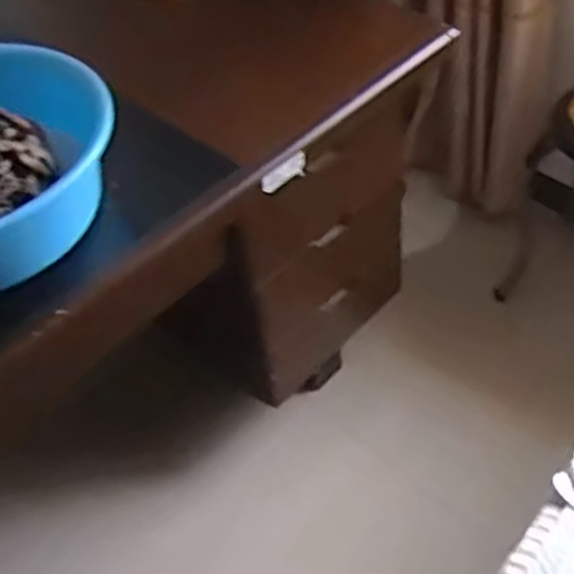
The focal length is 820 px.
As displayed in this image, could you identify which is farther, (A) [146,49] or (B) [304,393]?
(B) [304,393]

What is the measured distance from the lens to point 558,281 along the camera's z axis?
170.8 centimetres

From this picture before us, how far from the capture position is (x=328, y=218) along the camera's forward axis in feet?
4.345

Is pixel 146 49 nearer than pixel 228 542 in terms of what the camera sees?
Yes

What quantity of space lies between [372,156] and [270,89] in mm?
208

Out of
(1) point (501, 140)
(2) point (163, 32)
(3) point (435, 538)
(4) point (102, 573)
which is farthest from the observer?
(1) point (501, 140)

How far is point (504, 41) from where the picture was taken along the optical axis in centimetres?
166.2

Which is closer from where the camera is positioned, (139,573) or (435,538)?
(139,573)

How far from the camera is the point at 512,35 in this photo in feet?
5.327

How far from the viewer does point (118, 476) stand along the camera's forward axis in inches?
57.96

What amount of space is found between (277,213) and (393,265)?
0.397 metres

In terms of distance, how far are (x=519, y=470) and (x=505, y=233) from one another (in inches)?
25.65

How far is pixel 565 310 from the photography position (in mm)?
1693

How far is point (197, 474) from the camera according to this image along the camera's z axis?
1.570 meters

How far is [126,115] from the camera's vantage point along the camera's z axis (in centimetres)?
132.9

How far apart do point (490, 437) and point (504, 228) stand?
2.001 feet

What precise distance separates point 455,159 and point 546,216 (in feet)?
1.063

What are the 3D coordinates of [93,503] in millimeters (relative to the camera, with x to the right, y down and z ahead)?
(-322, 361, 1456)

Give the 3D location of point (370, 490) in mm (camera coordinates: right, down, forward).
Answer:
(171, 405, 1674)

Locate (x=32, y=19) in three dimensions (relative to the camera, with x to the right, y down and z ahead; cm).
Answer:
(-41.4, -43.9, 136.0)

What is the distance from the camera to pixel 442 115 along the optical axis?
1.859 meters

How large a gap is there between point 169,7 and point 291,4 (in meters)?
0.200

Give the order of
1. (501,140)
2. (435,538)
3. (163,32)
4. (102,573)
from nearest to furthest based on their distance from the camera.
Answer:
(163,32) < (102,573) < (435,538) < (501,140)
